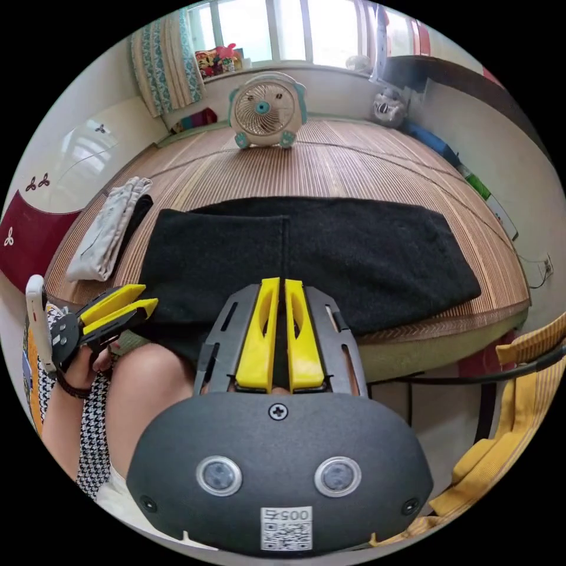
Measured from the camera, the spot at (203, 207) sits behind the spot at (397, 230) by 5.8 centimeters.
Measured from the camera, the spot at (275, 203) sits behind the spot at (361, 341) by 10.3 centimeters.
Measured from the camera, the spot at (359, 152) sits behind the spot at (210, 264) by 21.5 centimeters.
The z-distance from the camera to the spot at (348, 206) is 32.8 centimeters.
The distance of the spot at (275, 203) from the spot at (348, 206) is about 16.5 centimeters.
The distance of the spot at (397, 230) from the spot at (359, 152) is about 48.3 centimeters.
